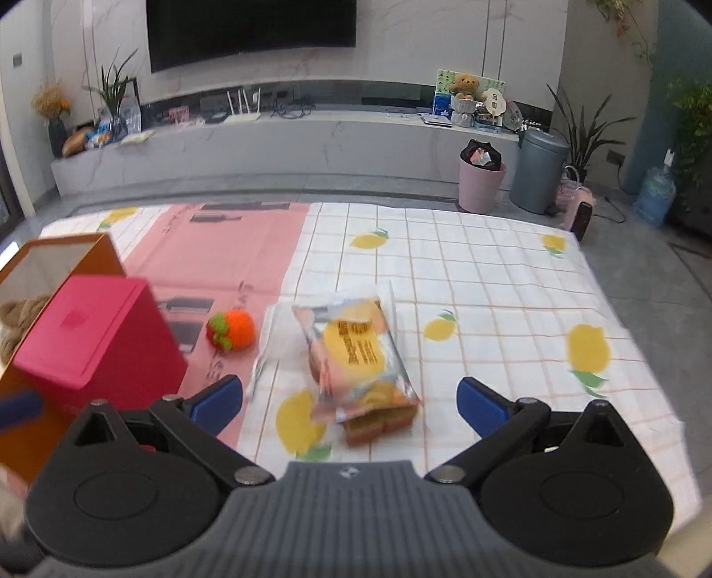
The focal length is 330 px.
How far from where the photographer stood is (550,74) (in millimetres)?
1333

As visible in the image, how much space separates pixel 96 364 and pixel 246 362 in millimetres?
169

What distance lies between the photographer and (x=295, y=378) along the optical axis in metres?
0.324

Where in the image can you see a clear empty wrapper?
[278, 338]

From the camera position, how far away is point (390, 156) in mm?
1568

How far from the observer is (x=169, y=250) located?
47.7 centimetres

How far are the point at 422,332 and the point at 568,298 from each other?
241 mm

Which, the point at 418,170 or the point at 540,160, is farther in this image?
the point at 418,170

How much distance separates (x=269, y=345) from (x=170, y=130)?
6.034 feet

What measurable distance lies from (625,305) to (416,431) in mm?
1324

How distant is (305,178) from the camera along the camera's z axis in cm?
162.9

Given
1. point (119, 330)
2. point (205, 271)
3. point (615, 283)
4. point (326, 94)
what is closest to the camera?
point (119, 330)

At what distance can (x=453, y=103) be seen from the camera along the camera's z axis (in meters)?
1.478

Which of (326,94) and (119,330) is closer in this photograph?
(119,330)

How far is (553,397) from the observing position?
0.985 feet

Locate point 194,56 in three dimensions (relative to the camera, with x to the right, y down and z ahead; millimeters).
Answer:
(-860, -1330, 1320)

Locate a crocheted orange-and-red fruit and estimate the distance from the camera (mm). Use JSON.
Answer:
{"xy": [232, 334], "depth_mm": 324}

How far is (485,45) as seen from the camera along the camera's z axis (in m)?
1.296

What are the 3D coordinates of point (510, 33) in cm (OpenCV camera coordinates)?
(86.4, -143.8, 121.6)
